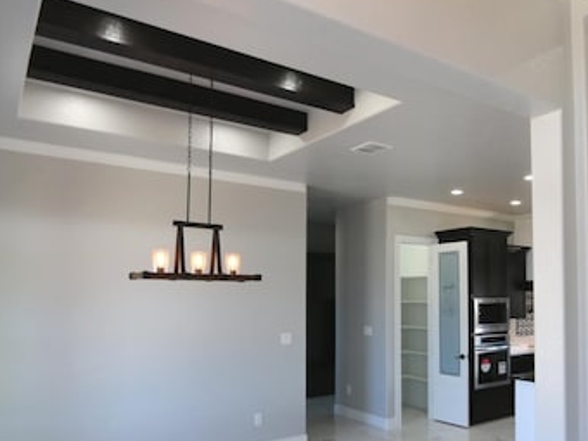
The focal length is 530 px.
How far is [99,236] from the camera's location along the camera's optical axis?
4.80m

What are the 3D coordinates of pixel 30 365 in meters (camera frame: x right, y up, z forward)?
(-1.98, -1.13, 4.41)

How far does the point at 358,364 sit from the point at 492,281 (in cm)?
200

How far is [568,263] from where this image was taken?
254cm

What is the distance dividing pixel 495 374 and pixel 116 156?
4841 millimetres

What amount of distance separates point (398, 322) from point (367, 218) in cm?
137

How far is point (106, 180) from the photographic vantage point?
16.1ft

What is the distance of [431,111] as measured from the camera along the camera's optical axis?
346cm

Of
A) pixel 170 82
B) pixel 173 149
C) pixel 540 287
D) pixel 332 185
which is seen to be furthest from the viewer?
pixel 332 185

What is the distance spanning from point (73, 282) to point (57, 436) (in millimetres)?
1213

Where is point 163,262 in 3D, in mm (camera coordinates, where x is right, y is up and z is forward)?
(-835, -286, 3700)

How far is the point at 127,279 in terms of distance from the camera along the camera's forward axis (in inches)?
191

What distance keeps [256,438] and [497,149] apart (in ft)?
11.7

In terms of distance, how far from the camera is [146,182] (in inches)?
199

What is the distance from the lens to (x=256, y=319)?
5.45 metres

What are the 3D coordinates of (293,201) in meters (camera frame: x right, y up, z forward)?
(0.02, 0.19, 5.79)

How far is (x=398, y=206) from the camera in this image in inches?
255

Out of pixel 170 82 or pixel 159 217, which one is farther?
pixel 159 217

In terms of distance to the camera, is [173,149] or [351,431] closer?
[173,149]

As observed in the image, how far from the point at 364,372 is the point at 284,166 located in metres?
2.95

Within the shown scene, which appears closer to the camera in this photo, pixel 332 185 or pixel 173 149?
pixel 173 149

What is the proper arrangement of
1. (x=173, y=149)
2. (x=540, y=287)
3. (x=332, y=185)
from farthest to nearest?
(x=332, y=185), (x=173, y=149), (x=540, y=287)

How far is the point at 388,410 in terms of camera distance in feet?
19.8
